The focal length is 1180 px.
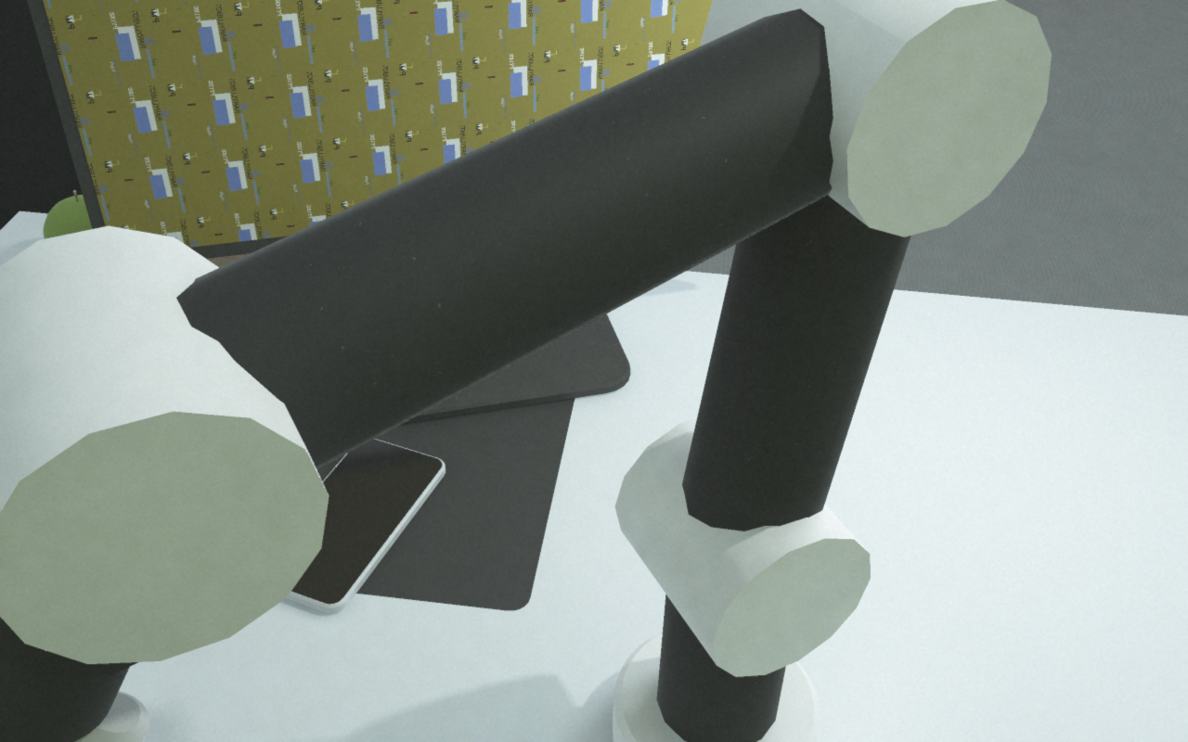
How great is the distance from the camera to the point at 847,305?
18.55 inches

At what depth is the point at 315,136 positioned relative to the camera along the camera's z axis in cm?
82.6

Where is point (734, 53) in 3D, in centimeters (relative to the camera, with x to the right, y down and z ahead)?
(4.8, -10.9, 40.5)

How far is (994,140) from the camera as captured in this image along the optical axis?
43.2cm

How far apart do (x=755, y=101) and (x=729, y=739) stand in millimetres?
379

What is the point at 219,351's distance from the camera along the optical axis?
0.328 metres

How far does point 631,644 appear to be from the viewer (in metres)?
0.744

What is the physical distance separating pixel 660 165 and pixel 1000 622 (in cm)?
50.7

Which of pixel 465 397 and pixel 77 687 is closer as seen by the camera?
pixel 77 687

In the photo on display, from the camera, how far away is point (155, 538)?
12.40 inches

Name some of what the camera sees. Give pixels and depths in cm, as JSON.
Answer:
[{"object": "phone", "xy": [365, 518], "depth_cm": 81.2}]

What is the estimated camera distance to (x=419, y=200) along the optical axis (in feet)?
1.193

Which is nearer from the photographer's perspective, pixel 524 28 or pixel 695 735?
pixel 695 735

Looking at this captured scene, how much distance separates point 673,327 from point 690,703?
43.5cm

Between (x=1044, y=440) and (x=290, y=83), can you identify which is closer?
(x=290, y=83)

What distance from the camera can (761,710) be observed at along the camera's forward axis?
0.632 metres

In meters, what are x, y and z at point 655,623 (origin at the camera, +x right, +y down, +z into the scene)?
(0.039, 0.162, 0.757)

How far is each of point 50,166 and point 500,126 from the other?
179.1cm
